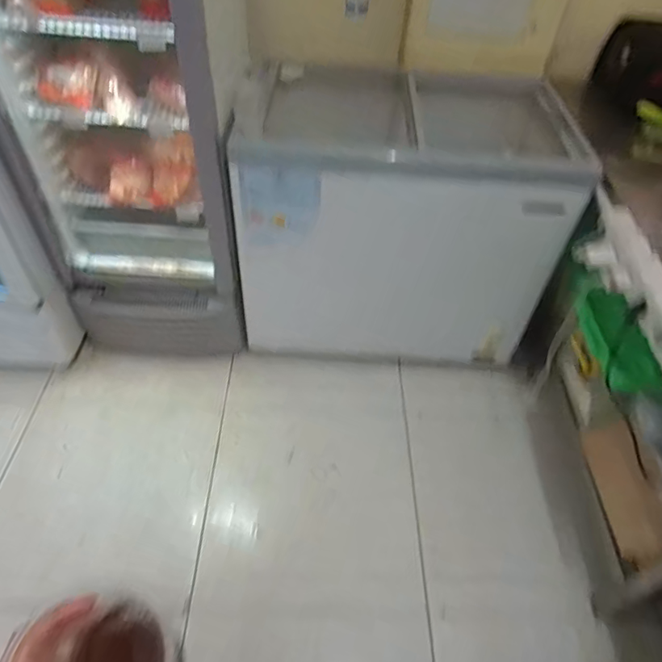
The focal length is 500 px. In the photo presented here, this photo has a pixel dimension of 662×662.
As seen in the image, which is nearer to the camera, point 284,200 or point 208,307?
point 284,200

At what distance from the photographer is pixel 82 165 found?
55.39 inches

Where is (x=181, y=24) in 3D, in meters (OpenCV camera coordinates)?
(-0.300, -0.614, 1.001)

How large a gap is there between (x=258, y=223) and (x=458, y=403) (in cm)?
91.6

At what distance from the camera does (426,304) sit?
1609 mm

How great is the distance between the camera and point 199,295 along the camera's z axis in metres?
1.636

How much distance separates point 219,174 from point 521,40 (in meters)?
0.992

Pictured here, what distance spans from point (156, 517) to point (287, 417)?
490 mm

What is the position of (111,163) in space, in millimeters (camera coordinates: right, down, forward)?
(-617, -470, 1401)

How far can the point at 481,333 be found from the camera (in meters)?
1.650

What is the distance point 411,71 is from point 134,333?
1.242 m

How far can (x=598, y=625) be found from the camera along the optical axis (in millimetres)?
1253

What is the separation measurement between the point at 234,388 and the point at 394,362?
22.26 inches

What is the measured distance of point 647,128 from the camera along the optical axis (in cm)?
135.3

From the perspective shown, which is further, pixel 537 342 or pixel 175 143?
pixel 537 342

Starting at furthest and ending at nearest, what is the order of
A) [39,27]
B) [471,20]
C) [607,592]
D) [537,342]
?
[537,342] → [471,20] → [607,592] → [39,27]

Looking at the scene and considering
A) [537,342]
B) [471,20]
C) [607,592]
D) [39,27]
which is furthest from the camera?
[537,342]

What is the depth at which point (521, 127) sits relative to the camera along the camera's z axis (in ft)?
5.096

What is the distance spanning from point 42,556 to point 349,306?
3.757ft

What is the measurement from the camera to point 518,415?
5.308ft

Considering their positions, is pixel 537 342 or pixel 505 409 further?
pixel 537 342

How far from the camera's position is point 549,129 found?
1.538 metres

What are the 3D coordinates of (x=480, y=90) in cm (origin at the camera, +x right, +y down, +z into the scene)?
(45.2, -72.8, 151.0)
